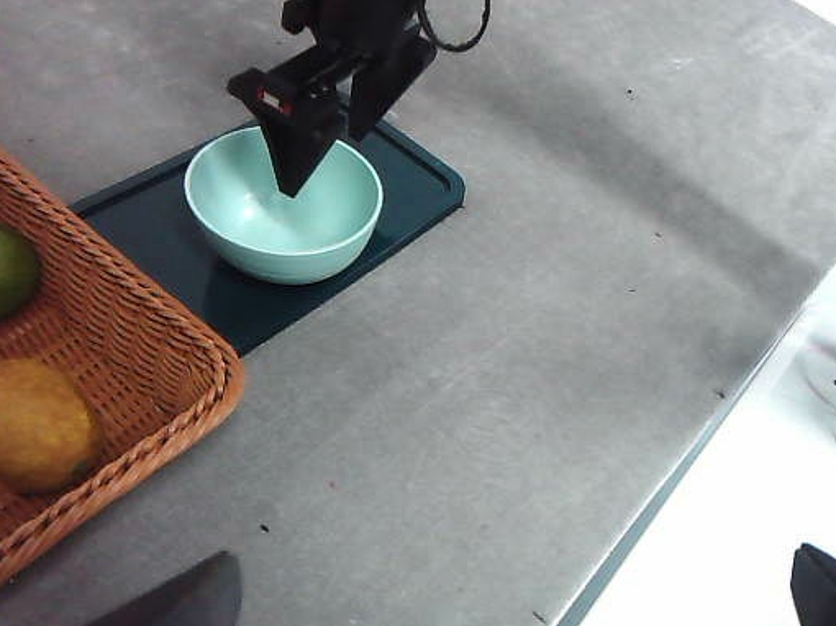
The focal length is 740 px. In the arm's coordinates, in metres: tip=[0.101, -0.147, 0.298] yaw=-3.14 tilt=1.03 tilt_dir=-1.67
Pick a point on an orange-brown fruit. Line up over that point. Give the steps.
Orange-brown fruit: pixel (31, 425)
Spot straight below the gripper: below the image
Error right in the image ≈ -0.201 m
Error up in the image ≈ 0.154 m
Image right, in the arm's axes = (cos(yaw), sin(yaw)) = (cos(-3.14), sin(-3.14)) = (-1.000, -0.002)
Image up, in the arm's axes = (-sin(yaw), cos(yaw)) = (0.002, -1.000)
Move = error right × image right + error up × image up = -0.201 × (-1.000, -0.002) + 0.154 × (0.002, -1.000) = (0.201, -0.154) m
Target = tip + move = (0.101, -0.147) + (0.201, -0.154) = (0.302, -0.301) m
Distance to move = √(0.201² + (-0.154)²) = 0.253 m
Lined up already (within 0.02 m)? 0.253 ≥ 0.02, so no
